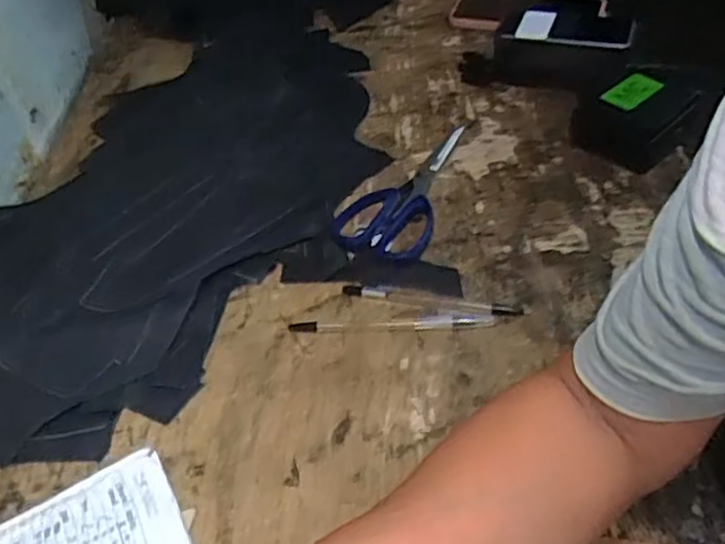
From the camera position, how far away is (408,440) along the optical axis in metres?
0.452

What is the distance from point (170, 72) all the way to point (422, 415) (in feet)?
1.777

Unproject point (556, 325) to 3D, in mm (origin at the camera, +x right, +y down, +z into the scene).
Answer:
(139, 39, 499)

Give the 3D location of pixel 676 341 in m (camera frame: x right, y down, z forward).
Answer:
(0.134, 0.030, 0.297)

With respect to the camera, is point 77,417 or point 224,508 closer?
point 224,508

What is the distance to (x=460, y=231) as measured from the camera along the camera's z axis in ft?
1.892

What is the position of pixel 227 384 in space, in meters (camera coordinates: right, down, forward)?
(-0.097, 0.081, 0.499)

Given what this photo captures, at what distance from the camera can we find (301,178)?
0.630 m

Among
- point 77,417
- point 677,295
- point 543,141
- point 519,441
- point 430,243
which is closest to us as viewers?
point 677,295

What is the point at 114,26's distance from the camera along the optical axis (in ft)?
2.933

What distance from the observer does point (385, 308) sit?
1.732 feet

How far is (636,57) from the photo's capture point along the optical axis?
0.660 m

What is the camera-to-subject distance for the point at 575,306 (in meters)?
0.510

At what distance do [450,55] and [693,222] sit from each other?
0.520 m

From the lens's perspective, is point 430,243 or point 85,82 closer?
point 430,243

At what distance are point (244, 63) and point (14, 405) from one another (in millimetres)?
441

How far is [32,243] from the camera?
0.616 meters

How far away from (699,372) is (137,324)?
387 mm

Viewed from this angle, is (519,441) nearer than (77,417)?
Yes

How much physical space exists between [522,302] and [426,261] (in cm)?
8.4

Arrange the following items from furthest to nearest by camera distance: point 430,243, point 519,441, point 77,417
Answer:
point 430,243, point 77,417, point 519,441

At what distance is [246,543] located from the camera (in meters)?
0.418

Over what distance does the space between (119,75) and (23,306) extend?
0.364 metres
